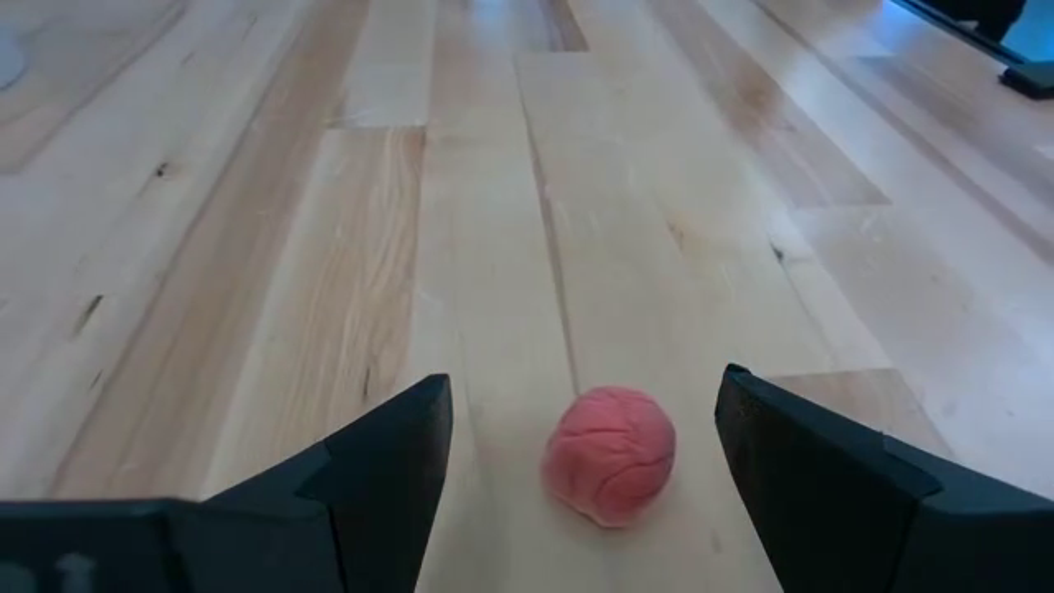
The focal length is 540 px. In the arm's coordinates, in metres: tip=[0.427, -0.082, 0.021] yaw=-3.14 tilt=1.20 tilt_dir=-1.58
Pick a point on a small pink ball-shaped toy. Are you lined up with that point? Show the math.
Small pink ball-shaped toy: pixel (613, 442)
Where the gripper would land if lowered straight down: (579, 409)
Gap right in the image ≈ 0.007 m
Gap up in the image ≈ -0.007 m
Image right, in the arm's axes = (cos(yaw), sin(yaw)) = (cos(-3.14), sin(-3.14)) = (-1.000, -0.002)
Image up, in the arm's axes = (-sin(yaw), cos(yaw)) = (0.002, -1.000)
Move = gap right × image right + gap up × image up = 0.007 × (-1.000, -0.002) + (-0.007) × (0.002, -1.000) = (-0.007, 0.007) m
Goal = tip + move = (0.427, -0.082) + (-0.007, 0.007) = (0.420, -0.075) m
Length of the move = √((-0.007)² + 0.007²) = 0.010 m
Lined up (within 0.02 m)? 0.010 < 0.02, so yes
